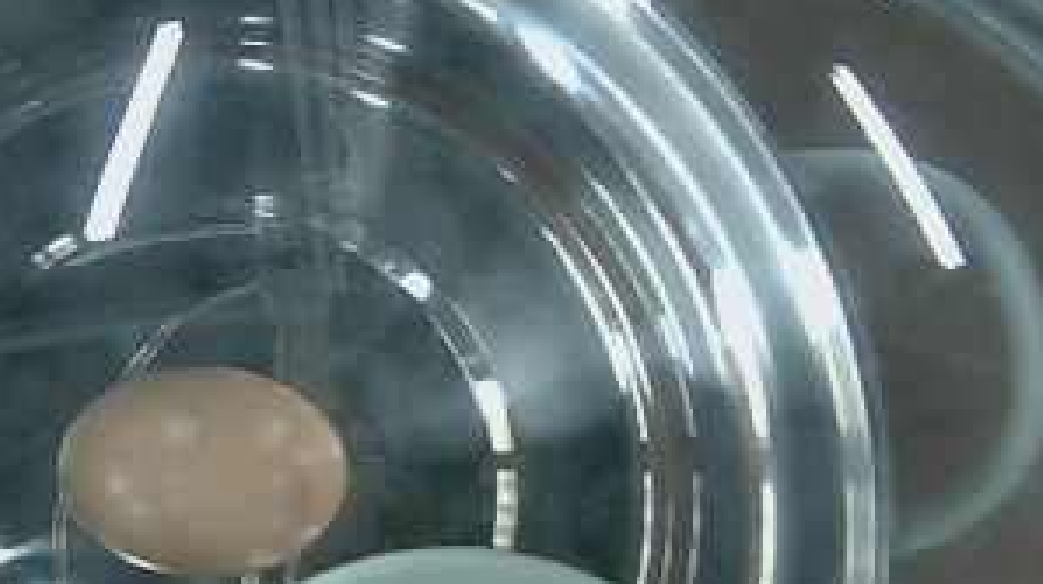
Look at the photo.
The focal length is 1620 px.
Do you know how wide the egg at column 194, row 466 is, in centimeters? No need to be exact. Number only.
3
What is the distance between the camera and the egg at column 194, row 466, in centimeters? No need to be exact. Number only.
25
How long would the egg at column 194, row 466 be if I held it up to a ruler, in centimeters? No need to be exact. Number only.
5
